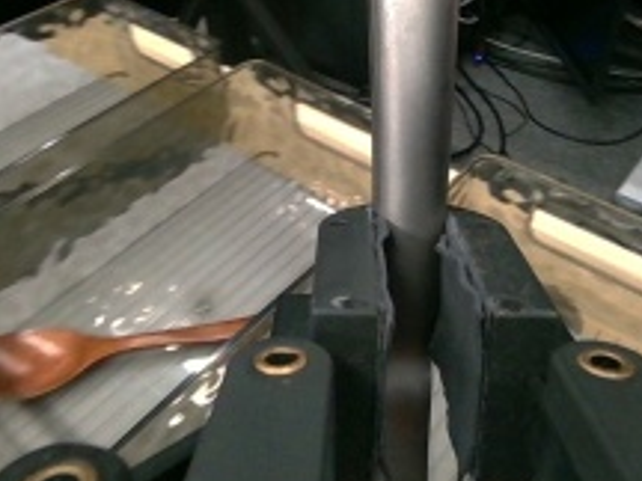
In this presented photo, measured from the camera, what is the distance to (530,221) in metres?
0.35

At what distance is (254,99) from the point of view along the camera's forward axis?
435 mm

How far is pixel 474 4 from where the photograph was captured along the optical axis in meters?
1.64

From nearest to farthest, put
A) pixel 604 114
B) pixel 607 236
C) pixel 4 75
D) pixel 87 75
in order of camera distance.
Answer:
pixel 607 236, pixel 4 75, pixel 87 75, pixel 604 114

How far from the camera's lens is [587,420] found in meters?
0.06

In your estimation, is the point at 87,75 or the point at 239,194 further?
the point at 87,75

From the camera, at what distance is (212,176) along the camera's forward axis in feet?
1.48

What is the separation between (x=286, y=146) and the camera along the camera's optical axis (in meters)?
0.44

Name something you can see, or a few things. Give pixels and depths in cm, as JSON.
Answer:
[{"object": "wooden spoon", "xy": [69, 354], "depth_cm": 33.8}, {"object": "grey metal utensil", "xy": [411, 46], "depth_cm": 7.8}]

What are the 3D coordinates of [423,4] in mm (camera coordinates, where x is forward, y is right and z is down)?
(76, 12, -29)

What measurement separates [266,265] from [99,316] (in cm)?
9.9

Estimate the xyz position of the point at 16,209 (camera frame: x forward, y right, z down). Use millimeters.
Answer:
(364, -170, -18)

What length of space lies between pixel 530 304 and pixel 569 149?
1533 mm

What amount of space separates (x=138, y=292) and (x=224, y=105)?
0.14 meters

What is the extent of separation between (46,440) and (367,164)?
233mm

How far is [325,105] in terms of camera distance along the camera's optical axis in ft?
1.31

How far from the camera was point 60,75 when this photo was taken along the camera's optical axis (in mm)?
523

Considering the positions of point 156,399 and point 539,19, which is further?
point 539,19
